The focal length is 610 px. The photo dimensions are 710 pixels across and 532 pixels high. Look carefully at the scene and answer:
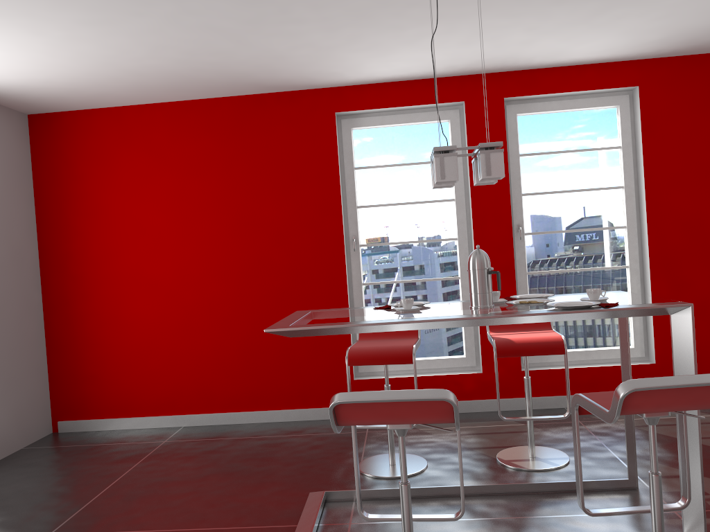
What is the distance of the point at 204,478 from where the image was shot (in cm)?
370

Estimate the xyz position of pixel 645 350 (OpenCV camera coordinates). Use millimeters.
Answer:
(2263, 657, 4796)

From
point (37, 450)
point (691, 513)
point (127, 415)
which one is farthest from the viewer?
point (127, 415)

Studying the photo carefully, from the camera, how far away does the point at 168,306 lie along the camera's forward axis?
194 inches

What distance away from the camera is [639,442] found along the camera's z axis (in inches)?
150

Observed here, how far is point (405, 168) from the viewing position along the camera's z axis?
490 centimetres

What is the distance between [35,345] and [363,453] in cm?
281

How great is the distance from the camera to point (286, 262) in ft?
15.9

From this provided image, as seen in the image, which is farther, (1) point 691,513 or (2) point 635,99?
(2) point 635,99

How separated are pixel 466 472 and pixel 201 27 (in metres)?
2.91

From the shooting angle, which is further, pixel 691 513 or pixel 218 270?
pixel 218 270

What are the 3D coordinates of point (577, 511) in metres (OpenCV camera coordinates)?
(1.05, 1.16, 2.90)

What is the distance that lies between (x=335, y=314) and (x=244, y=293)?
2.09 m

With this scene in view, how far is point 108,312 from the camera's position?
16.3 ft

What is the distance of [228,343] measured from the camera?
16.1 feet

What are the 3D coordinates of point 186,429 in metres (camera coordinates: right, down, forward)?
(-1.33, 1.29, 4.83)

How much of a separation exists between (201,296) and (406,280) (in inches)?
64.8

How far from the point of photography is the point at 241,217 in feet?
16.0

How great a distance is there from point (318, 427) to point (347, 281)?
3.71 ft

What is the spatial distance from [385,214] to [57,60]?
98.9 inches

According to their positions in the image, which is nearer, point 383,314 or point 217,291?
point 383,314

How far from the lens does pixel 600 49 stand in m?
4.31

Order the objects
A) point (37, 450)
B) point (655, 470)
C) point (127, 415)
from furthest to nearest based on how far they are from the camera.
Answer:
point (127, 415)
point (37, 450)
point (655, 470)
